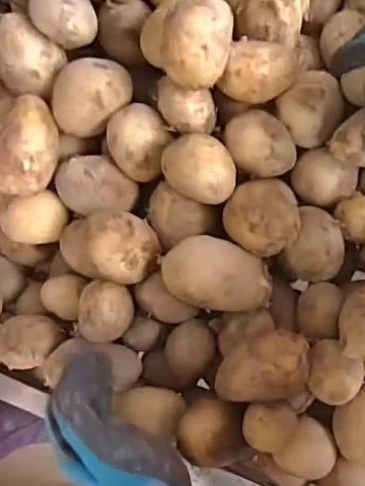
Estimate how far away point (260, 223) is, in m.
0.46
